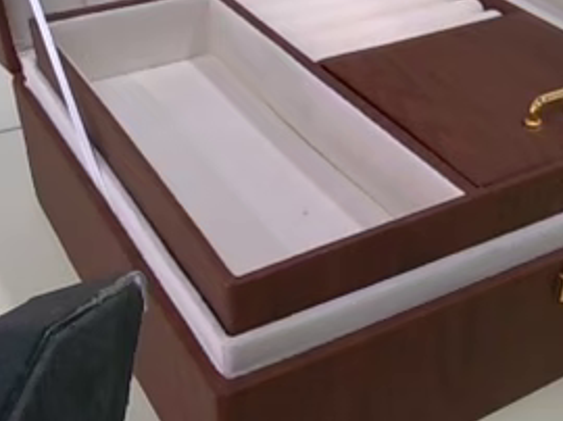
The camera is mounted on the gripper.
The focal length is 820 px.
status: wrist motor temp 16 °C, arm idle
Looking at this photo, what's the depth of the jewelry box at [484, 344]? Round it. About 21 cm.
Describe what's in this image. An open brown box with a pale lining, a lift-up tray with compartments and a gold-coloured handle sits on a light surface, with a dark gripper tip at the lower left.
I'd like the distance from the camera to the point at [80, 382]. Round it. It's roughly 8 cm from the lens.
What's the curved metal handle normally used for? lifting or pulling the part it's fixed to
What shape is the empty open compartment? rectangular
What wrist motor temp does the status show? 16 °C
